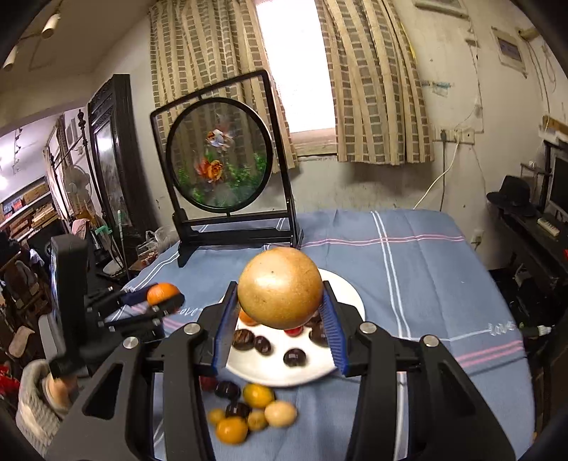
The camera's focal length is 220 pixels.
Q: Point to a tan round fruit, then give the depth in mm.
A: x=280, y=287, 104 mm
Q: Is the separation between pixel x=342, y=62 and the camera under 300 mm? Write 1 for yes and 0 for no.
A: 0
